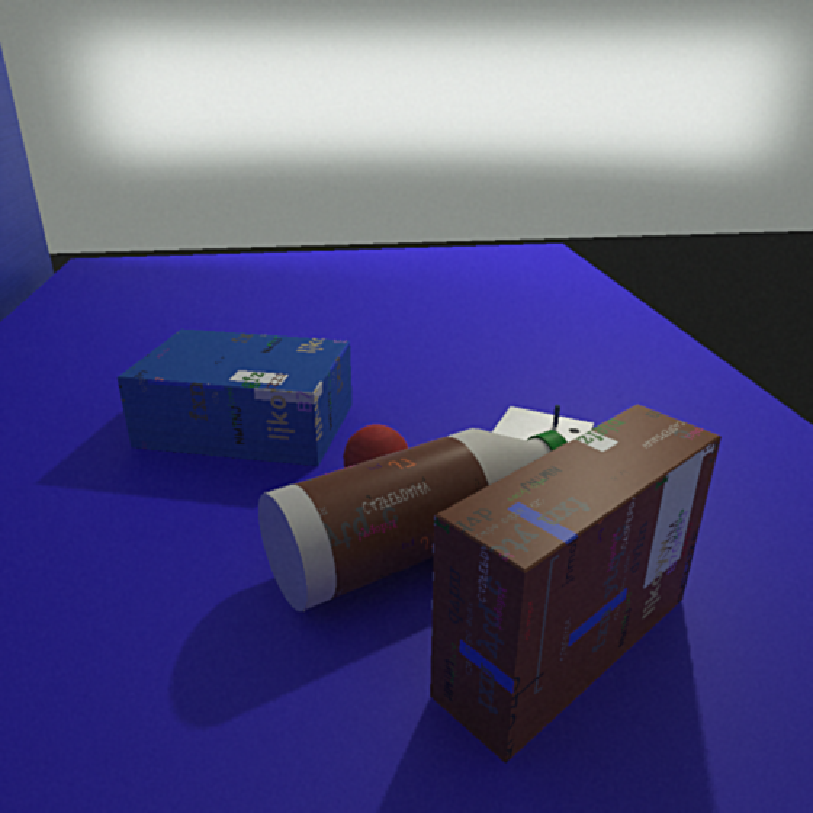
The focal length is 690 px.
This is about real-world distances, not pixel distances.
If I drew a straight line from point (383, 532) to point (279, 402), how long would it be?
6.0 inches

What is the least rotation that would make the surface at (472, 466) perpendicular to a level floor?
56 degrees

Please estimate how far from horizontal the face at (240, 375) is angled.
0 degrees

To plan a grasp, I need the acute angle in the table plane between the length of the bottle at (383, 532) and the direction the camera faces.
58 degrees

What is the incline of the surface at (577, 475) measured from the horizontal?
0 degrees

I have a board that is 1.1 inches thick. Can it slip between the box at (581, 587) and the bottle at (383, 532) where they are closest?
yes

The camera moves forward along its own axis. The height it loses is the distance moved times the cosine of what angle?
63 degrees

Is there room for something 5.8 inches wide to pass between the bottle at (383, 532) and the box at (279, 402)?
no

